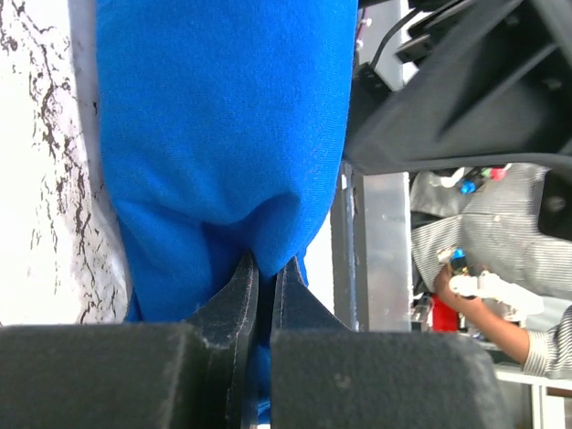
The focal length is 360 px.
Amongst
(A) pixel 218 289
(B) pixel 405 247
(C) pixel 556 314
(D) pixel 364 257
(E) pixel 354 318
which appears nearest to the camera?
(A) pixel 218 289

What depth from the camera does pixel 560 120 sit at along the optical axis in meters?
0.140

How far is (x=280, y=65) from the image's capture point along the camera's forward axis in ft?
0.324

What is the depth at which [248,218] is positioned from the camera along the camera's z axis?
0.118m

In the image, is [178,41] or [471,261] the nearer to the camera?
[178,41]

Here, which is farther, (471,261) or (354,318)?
(471,261)

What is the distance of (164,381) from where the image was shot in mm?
36

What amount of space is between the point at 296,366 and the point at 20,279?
0.338ft

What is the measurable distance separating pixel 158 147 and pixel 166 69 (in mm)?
23

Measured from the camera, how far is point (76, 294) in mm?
114

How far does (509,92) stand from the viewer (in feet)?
0.441

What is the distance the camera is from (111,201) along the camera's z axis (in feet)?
0.394

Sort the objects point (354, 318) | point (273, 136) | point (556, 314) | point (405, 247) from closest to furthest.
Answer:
1. point (273, 136)
2. point (354, 318)
3. point (405, 247)
4. point (556, 314)

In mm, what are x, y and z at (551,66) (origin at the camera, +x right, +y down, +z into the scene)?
(95, -53, 127)

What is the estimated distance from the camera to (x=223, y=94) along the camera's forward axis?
0.103m

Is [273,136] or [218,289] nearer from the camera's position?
[273,136]

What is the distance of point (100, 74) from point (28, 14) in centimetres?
2.4

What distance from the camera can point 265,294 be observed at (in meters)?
0.114

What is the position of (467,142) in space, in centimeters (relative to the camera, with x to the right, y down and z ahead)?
(7.1, -2.8, 13.8)

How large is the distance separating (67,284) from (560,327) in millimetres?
1202

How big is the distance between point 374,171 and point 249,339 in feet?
0.280

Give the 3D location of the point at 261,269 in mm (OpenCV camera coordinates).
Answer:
(-8, 18, 121)

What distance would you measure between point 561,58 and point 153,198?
14.6cm
